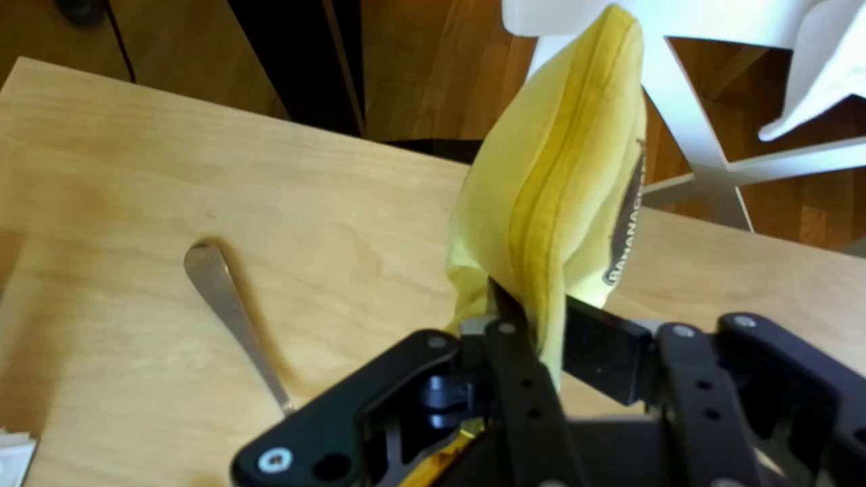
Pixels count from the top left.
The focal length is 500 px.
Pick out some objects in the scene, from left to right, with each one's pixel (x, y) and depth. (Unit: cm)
- white chair: [766, 23], 26.6 cm
- white cloth: [828, 65], 22.2 cm

